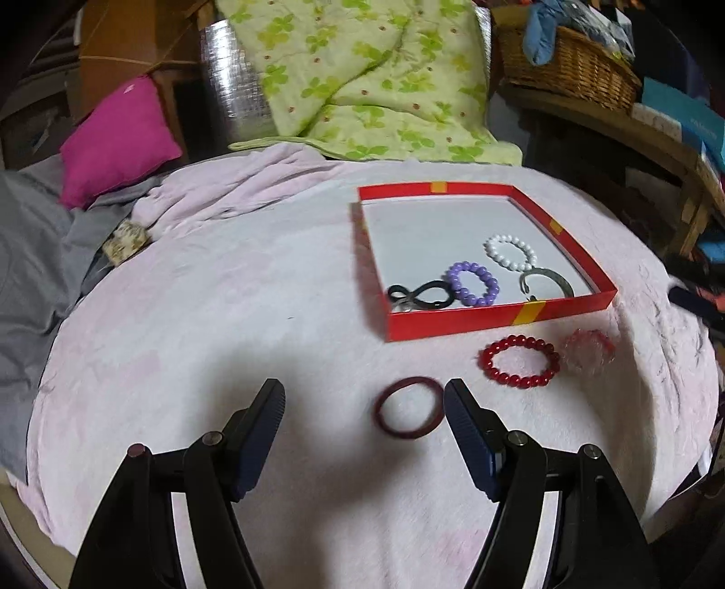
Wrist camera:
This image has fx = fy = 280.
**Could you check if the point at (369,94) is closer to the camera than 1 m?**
Yes.

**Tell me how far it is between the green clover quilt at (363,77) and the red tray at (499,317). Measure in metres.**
0.854 m.

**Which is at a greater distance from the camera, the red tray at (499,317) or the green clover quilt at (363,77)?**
The green clover quilt.

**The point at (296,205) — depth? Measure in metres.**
0.446 m.

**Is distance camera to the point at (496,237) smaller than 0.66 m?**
Yes.

